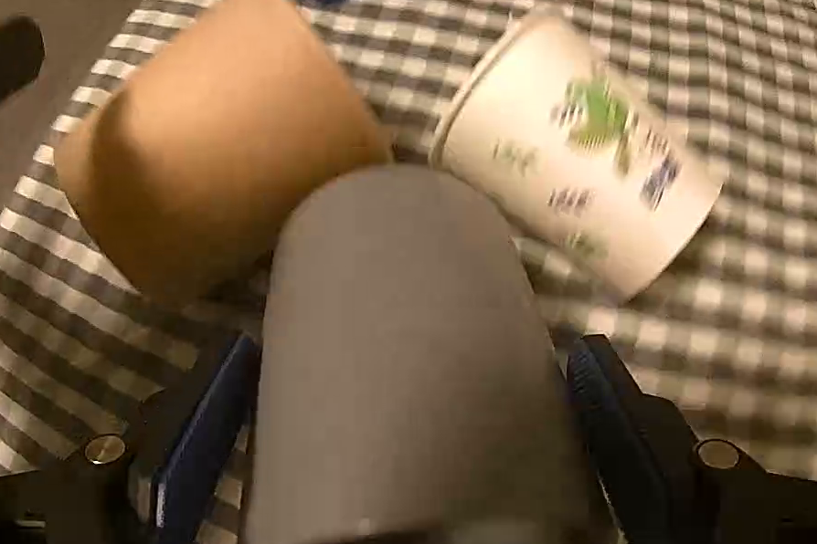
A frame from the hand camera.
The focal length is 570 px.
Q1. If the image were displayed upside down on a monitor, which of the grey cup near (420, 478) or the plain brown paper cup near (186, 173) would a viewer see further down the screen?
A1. the plain brown paper cup

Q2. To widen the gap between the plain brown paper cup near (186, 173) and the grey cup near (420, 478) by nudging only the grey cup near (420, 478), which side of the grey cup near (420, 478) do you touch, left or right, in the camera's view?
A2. left

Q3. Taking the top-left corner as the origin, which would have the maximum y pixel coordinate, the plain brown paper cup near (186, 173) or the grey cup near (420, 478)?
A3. the grey cup

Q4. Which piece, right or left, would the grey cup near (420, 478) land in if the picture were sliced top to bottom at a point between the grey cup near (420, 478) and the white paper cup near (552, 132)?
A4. left

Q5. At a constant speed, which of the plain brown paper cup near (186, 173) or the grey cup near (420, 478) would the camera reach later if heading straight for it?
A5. the plain brown paper cup

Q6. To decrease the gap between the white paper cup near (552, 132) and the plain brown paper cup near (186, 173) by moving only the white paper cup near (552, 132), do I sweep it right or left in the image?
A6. left

